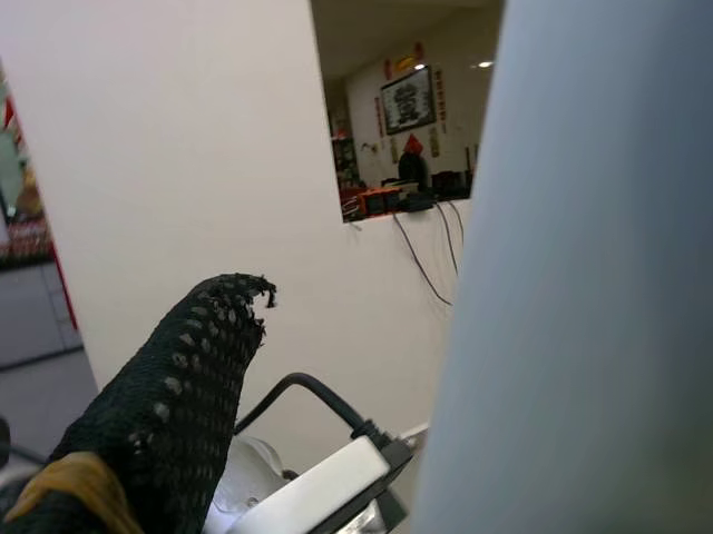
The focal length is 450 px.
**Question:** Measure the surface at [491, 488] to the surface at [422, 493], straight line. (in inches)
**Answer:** Approximately 0.5 in.

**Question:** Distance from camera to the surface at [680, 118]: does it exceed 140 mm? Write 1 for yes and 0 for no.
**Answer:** 0

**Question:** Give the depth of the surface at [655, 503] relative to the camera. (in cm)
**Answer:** Approximately 8.4 cm.

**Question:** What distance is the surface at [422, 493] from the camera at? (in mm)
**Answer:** Approximately 88 mm.

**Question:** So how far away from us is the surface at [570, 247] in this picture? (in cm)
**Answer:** Approximately 6.9 cm.

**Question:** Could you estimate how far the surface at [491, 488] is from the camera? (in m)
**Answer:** Approximately 0.085 m.

